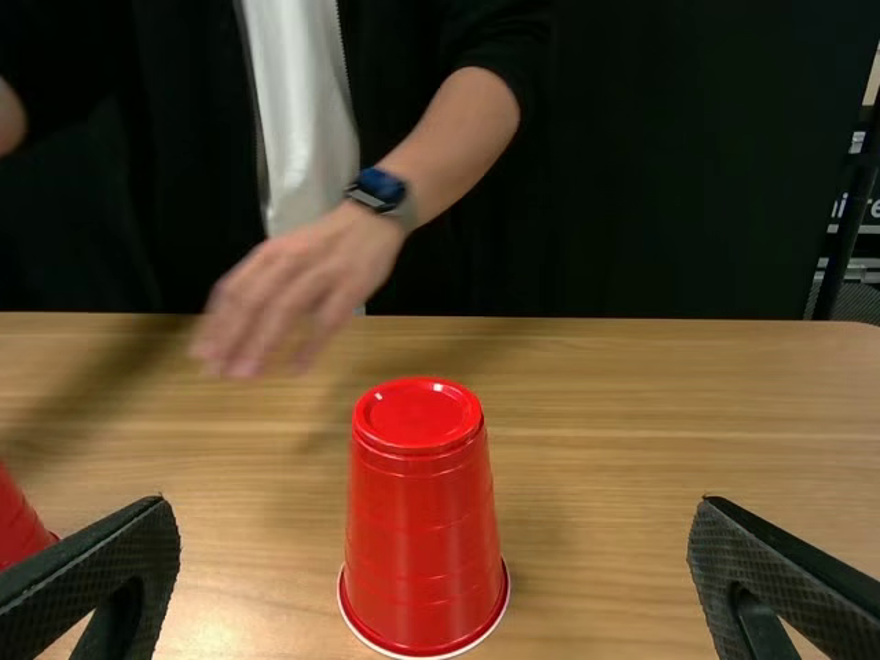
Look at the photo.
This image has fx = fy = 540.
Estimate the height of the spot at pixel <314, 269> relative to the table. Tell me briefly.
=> The spot at pixel <314, 269> is 13.8 cm above the table.
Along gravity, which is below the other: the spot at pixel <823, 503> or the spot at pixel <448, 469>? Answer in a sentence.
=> Of the spot at pixel <823, 503> and the spot at pixel <448, 469>, the spot at pixel <823, 503> is lower.
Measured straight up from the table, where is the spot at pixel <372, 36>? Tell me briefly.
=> The spot at pixel <372, 36> is 30.4 cm above the table.
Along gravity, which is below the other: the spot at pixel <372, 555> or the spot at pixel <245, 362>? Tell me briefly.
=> The one that's lower is the spot at pixel <372, 555>.
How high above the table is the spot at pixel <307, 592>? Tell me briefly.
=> The spot at pixel <307, 592> is 0.0 cm above the table.
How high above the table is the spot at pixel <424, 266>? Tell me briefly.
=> The spot at pixel <424, 266> is 4.3 cm above the table.
